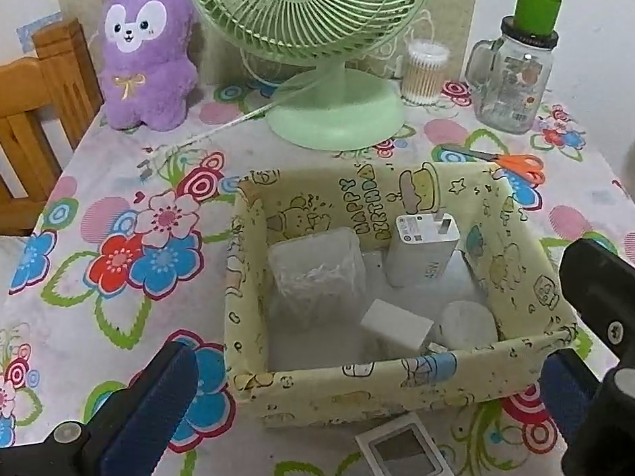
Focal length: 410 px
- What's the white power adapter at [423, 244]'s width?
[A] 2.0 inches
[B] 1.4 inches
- [A]
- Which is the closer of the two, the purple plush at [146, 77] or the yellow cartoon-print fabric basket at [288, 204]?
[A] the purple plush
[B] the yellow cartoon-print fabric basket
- [B]
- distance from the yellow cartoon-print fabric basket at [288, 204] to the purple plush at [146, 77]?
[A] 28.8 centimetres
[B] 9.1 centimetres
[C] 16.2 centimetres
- [A]
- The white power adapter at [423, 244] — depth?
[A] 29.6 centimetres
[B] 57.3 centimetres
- [A]
